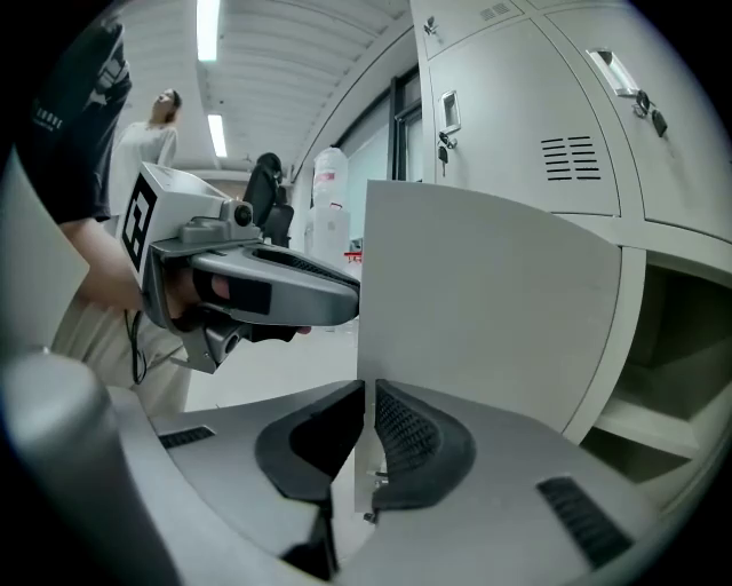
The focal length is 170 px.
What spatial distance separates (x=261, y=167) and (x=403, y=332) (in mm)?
1174

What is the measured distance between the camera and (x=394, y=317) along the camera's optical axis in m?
0.120

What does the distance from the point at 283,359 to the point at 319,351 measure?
7.44 inches

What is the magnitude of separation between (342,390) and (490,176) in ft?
1.059

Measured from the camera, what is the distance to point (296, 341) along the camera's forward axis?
3.196 ft

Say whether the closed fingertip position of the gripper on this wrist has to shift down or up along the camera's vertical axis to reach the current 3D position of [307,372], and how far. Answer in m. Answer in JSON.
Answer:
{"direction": "down", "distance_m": 0.284}

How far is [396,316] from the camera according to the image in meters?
0.120

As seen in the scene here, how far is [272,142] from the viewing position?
2.686 metres

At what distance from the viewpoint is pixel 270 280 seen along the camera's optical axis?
0.320 feet

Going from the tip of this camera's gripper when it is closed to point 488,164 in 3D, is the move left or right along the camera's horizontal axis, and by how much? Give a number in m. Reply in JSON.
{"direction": "right", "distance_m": 0.191}

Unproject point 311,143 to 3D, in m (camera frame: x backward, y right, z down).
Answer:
(-2.644, -1.081, -2.904)

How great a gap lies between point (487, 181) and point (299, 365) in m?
0.882

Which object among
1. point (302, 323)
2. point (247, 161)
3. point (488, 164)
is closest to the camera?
point (302, 323)

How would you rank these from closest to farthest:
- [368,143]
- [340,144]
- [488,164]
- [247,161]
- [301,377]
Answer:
[488,164], [301,377], [368,143], [340,144], [247,161]

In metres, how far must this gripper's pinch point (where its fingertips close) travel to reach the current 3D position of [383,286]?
0.062

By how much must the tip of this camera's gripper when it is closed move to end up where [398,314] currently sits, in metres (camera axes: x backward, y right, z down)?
(-0.014, 0.029, -0.039)

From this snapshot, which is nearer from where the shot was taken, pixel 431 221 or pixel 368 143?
pixel 431 221

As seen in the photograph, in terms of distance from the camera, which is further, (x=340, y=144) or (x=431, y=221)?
(x=340, y=144)

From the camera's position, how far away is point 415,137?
122.7 centimetres

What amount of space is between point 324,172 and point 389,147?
0.705m

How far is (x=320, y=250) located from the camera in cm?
123.2

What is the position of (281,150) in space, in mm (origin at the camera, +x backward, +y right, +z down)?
(-3029, -1943, -3253)

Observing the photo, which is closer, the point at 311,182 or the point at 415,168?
the point at 415,168

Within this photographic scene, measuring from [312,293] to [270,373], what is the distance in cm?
76.5

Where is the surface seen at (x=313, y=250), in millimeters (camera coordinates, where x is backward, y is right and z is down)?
(-1207, -390, -319)

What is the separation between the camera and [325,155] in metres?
1.185

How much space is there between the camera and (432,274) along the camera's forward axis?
0.381 feet
